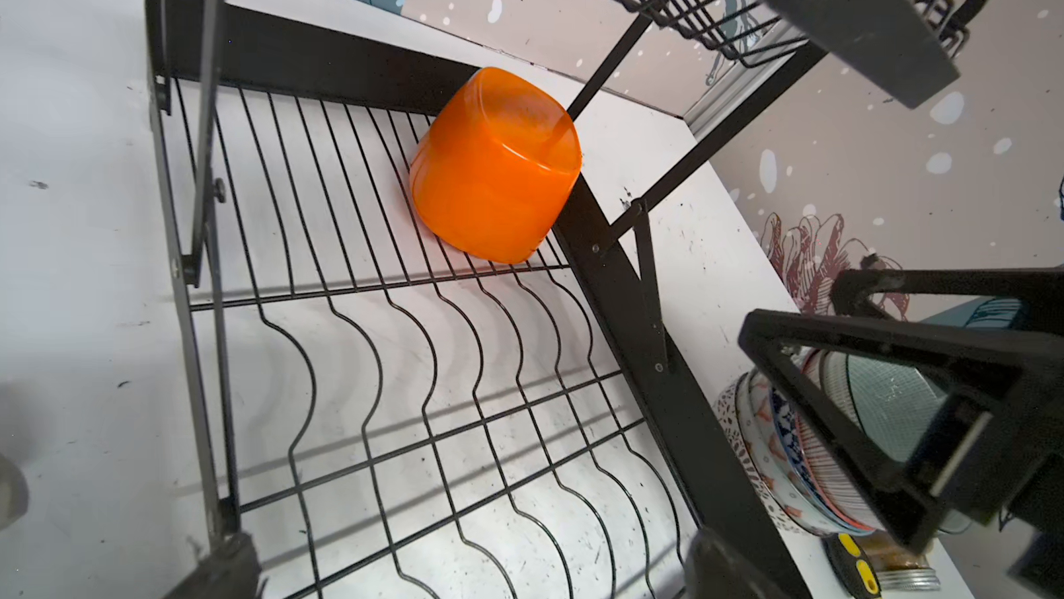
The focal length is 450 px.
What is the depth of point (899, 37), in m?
0.133
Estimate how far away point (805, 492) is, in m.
0.282
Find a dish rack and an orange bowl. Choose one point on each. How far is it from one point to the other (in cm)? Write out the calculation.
Dish rack: pixel (470, 463), depth ≈ 25.7 cm
Orange bowl: pixel (496, 163), depth ≈ 26.9 cm
Difference across the image ≈ 16.6 cm
Depth difference = 26.9 - 25.7 = 1.2 cm
Total distance = √(difference across the image² + depth difference²) = √(16.6² + 1.2²) = 16.6 cm
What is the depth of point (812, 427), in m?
0.160
